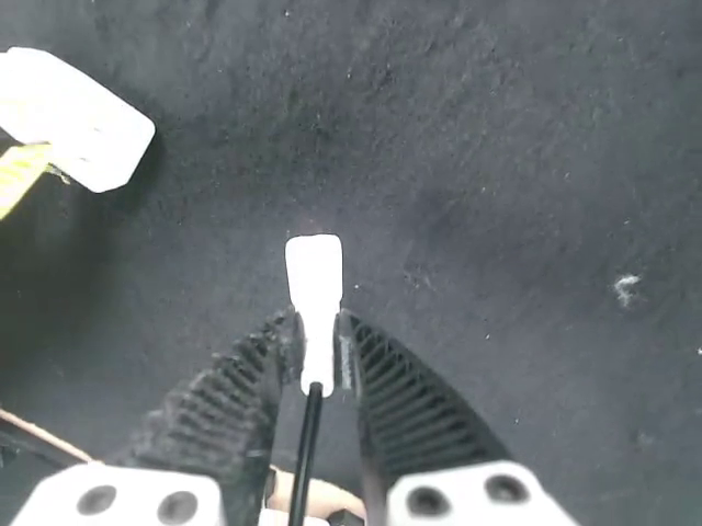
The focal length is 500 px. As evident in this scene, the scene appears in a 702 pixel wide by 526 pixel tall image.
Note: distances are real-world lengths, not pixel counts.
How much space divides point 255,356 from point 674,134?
0.176 meters

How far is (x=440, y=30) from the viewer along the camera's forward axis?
0.578ft

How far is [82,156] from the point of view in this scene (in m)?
0.171

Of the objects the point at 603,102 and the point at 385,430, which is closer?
the point at 385,430

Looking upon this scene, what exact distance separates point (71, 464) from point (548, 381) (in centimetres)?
22.9

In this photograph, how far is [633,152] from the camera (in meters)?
0.189

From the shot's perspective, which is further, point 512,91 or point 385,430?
point 512,91

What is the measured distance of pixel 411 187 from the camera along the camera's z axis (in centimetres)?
19.5

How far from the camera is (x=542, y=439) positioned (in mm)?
236

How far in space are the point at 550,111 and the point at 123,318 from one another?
0.630 feet

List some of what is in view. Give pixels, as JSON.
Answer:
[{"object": "plug", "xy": [315, 275]}]

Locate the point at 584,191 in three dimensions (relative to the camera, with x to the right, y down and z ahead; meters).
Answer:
(0.093, -0.025, 0.195)

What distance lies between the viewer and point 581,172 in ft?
0.631

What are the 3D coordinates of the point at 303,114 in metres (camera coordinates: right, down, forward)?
(-0.016, -0.053, 0.186)

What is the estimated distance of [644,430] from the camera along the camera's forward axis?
0.233m

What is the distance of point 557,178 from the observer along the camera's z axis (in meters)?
0.193

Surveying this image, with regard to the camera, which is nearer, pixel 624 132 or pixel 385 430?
pixel 385 430

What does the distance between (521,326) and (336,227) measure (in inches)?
3.58
